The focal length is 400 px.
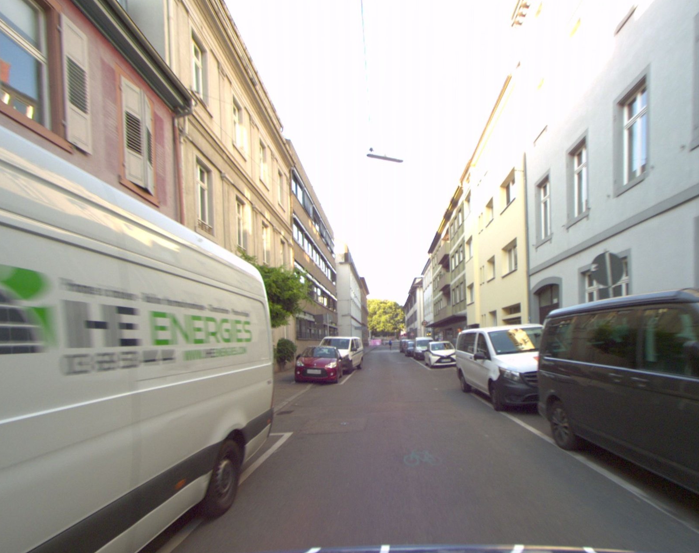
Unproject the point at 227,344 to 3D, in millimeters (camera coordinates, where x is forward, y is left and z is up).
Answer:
(3826, 1138, -661)

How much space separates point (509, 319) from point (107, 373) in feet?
59.5

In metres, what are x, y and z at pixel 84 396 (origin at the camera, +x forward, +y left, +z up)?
(2.07, 1.33, -0.62)

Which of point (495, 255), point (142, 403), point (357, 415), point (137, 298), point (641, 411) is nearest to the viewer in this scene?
point (142, 403)

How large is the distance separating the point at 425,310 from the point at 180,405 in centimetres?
5815

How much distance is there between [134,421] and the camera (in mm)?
2390

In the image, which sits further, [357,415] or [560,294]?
[560,294]

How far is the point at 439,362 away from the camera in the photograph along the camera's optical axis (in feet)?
68.1

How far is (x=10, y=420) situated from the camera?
5.52ft

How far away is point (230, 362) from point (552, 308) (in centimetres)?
1349

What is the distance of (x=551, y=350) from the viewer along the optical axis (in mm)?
5261

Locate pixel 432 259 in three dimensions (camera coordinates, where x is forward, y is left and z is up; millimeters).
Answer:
(49537, -10536, 1969)

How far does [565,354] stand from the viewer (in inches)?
192

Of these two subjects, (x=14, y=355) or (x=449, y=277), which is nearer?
(x=14, y=355)

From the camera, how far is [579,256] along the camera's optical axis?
38.6 feet

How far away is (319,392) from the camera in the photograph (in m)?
13.6

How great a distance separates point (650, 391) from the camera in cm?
307

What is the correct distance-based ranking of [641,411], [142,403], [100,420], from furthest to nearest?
[641,411] > [142,403] > [100,420]

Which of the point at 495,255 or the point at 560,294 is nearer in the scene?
the point at 560,294

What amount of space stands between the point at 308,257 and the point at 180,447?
27116mm

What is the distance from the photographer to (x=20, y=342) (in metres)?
1.81

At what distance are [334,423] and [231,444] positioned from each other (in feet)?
15.9

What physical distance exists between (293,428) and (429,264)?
155ft
